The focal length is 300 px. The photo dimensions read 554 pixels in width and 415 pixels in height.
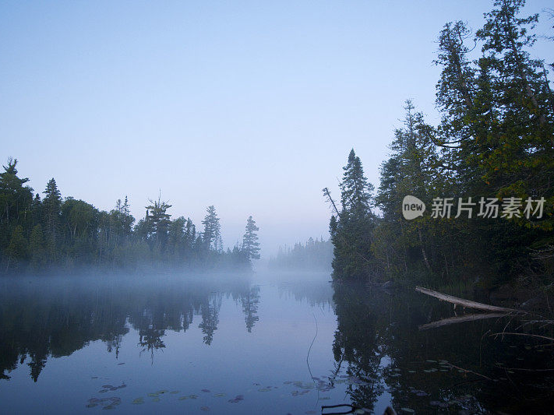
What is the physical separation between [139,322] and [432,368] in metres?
12.2

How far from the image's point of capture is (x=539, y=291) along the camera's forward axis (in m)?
13.8

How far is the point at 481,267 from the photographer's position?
21.7 metres

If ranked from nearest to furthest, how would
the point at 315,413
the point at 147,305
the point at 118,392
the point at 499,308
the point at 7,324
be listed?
the point at 315,413
the point at 118,392
the point at 499,308
the point at 7,324
the point at 147,305

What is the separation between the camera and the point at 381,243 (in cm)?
3556

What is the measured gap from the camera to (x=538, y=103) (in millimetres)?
12024

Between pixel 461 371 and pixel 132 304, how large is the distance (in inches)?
783

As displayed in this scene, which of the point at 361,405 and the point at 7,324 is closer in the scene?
the point at 361,405

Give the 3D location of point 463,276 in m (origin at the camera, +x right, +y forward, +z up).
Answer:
(15.06, 25.43, -5.64)

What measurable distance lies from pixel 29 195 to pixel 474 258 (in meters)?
67.3

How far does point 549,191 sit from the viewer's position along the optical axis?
493 inches

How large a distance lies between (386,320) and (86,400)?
13132mm

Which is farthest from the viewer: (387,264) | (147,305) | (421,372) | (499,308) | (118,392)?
(387,264)

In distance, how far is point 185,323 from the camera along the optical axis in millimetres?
14225

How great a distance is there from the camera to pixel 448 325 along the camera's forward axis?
45.7 feet

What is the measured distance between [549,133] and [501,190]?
224 cm

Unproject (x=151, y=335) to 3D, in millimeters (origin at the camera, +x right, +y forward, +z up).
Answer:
(-4883, 11580, -4958)

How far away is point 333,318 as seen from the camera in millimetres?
16313

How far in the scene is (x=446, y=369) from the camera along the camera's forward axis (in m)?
7.59

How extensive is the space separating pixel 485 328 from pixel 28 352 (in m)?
16.8

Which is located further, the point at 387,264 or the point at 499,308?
the point at 387,264

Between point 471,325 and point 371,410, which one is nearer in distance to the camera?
point 371,410

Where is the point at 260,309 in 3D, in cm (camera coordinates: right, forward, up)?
(-110, 1966, -661)
